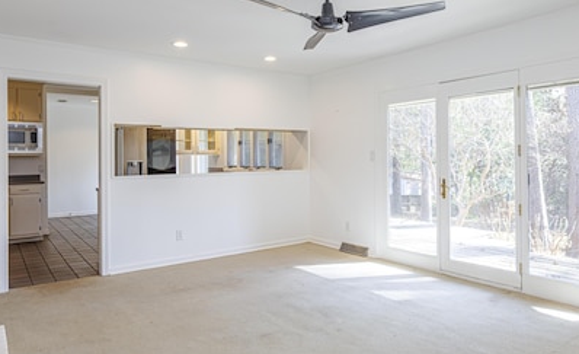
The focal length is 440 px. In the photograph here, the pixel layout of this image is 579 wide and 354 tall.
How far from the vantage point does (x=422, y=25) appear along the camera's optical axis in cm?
415

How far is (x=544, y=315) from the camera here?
3508 mm

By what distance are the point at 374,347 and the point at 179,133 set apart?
4054 mm

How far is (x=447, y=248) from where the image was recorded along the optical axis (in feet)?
15.6

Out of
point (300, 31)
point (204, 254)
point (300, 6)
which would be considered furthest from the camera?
point (204, 254)

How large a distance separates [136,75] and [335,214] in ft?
10.4

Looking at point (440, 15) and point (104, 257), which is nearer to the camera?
point (440, 15)

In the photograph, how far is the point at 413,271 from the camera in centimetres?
490

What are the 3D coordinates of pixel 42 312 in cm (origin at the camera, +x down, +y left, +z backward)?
(113, 206, -367)

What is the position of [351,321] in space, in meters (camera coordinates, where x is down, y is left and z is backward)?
(1.13, -0.48, -3.41)

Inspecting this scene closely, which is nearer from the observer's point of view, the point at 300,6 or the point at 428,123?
the point at 300,6

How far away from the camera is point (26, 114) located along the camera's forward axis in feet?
22.5

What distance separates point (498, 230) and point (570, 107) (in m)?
1.31

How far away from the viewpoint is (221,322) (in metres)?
3.41

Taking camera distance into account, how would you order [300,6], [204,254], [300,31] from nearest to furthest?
[300,6] → [300,31] → [204,254]

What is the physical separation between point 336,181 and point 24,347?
4.23 meters

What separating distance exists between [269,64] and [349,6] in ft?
7.53

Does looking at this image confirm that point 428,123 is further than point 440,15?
Yes

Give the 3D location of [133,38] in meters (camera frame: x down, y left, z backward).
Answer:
(-1.41, 1.60, -4.54)

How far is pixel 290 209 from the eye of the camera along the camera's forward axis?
21.4ft

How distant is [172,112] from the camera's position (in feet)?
17.7

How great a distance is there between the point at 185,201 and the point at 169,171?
1.41 feet

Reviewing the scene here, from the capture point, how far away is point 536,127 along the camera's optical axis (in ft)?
13.1
